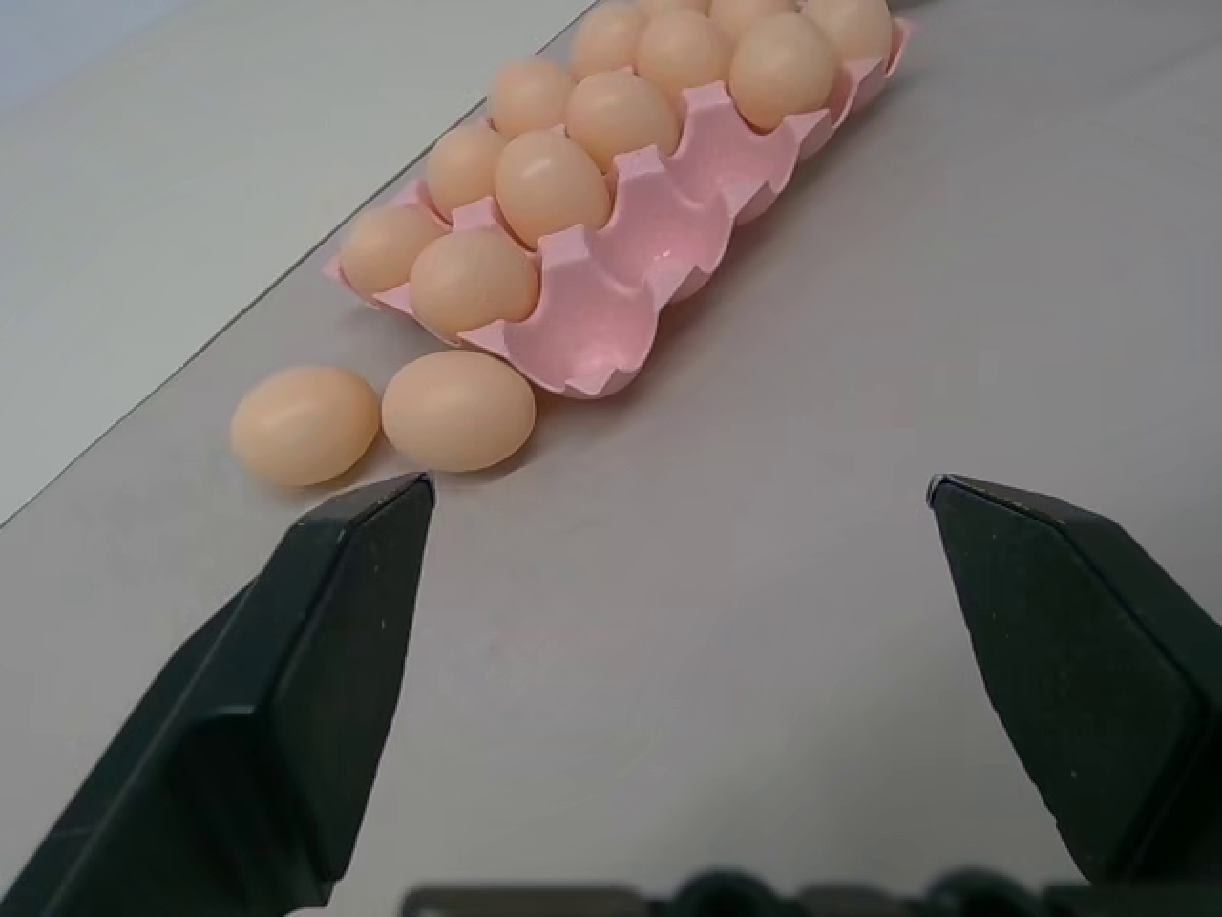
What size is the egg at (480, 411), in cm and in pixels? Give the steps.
Real size ~ 4.8 cm
Edge pixels: (382, 411), (535, 411)
Size in pixels = 535 - 382 = 153 px
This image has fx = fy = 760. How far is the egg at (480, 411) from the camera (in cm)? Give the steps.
Depth = focal length * real size / size in pixels = 760 * 4.8 / 153 = 23.8 cm
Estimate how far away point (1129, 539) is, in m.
0.076
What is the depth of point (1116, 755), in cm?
6.8
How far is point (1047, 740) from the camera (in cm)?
7.9
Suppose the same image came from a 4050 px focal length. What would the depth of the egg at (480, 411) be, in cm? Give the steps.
Depth = focal length * real size / size in pixels = 4050 * 4.8 / 153 = 127.1 cm
